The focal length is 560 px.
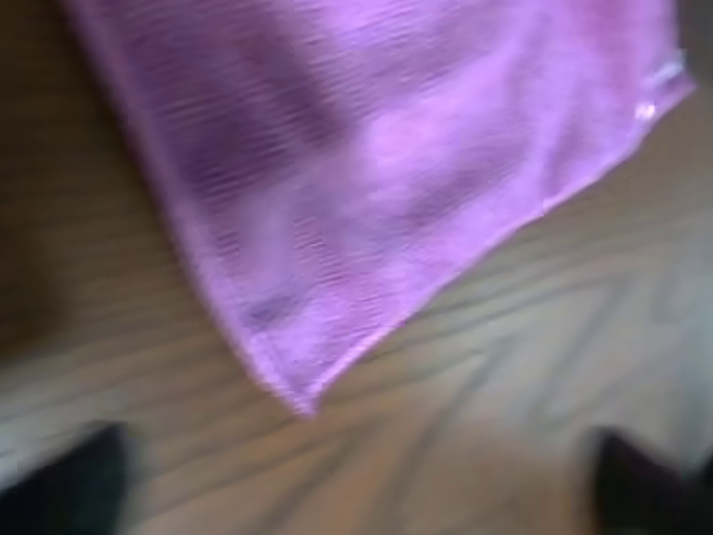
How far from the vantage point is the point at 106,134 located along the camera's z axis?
0.115m

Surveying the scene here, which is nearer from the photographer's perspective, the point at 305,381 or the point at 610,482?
the point at 610,482

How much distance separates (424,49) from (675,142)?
227mm

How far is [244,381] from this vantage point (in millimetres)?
146

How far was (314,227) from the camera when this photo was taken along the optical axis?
15.0cm

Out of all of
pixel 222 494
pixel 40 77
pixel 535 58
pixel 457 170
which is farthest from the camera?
pixel 535 58

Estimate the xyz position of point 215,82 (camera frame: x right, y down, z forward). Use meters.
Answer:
(-0.031, -0.041, 0.124)

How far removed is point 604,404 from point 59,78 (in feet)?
0.966

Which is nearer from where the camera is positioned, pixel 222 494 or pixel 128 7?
pixel 128 7

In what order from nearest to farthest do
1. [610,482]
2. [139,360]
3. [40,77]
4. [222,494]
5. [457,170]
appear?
[610,482], [40,77], [139,360], [222,494], [457,170]

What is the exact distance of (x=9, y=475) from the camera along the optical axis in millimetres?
111

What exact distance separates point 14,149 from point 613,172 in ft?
0.837

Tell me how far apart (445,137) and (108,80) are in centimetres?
10.2

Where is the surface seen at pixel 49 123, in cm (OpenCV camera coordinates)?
(-6.0, -2.8, 10.7)

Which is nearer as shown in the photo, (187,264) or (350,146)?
(187,264)

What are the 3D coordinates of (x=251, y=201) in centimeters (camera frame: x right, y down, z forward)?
(-2.5, -1.6, 13.5)

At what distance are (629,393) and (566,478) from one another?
0.073 meters

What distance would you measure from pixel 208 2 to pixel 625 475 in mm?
121

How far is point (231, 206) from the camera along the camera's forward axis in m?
0.130

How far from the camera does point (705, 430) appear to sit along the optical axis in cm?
44.2

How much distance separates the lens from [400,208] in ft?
0.554

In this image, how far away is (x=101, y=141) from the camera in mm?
114

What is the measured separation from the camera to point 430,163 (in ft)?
0.577
